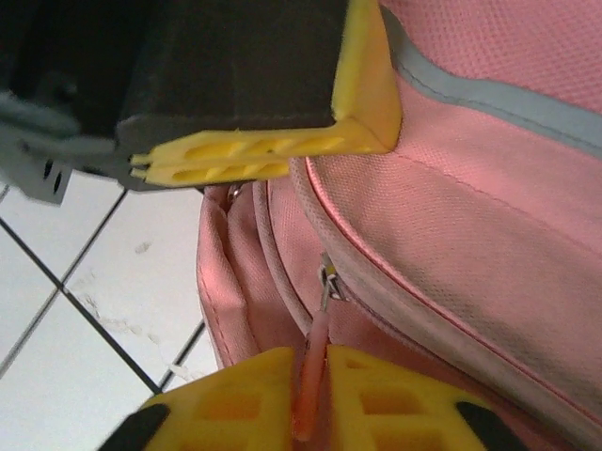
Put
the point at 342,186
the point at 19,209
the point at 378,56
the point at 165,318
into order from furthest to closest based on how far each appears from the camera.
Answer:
the point at 19,209, the point at 165,318, the point at 342,186, the point at 378,56

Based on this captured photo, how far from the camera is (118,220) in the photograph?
0.230 m

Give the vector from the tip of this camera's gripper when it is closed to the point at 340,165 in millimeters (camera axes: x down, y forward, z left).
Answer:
(-52, 11, -9)

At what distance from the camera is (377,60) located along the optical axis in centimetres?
8.0

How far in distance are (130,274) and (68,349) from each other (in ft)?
0.190

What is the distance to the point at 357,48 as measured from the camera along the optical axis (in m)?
0.073

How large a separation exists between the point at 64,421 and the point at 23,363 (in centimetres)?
5.0

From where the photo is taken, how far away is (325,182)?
0.103m

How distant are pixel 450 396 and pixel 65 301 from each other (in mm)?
236

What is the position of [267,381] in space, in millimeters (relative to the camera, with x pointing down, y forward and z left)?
(30, 72, 6)

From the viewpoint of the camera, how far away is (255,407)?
66 millimetres

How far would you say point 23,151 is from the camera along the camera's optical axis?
0.209 ft

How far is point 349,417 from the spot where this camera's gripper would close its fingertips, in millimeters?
34

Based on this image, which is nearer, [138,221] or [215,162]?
[215,162]

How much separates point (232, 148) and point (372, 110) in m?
0.032

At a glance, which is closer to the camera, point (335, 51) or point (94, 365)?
point (335, 51)

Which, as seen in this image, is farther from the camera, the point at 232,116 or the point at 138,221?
the point at 138,221

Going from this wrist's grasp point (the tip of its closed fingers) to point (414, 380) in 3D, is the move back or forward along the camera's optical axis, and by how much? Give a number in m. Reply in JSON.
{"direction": "back", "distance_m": 0.021}

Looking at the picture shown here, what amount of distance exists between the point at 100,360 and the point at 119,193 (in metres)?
0.101

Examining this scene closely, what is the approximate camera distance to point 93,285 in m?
0.224

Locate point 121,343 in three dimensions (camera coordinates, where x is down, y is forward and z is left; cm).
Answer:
(6.4, 20.6, 10.0)

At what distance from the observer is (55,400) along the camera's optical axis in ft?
0.689

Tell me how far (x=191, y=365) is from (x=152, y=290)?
48 mm

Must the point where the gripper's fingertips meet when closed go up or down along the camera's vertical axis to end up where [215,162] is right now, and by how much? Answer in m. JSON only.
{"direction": "up", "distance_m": 0.048}

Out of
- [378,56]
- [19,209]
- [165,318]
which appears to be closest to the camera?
[378,56]

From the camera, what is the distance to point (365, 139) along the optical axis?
0.084 metres

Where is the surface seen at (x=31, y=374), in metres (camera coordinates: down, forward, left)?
(0.087, 0.220, 0.161)
